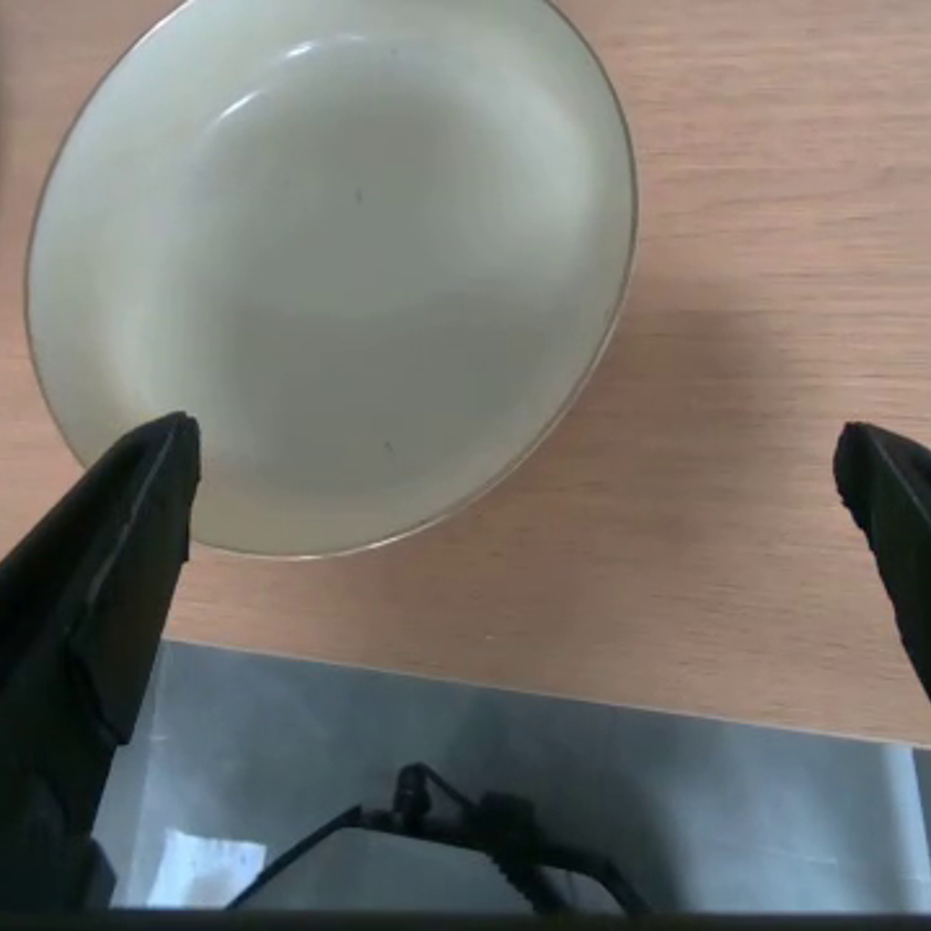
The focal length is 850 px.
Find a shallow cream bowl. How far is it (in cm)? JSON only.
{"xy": [332, 272], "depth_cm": 20.6}
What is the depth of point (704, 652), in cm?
16.3
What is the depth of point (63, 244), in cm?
19.9
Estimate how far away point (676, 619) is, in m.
0.166
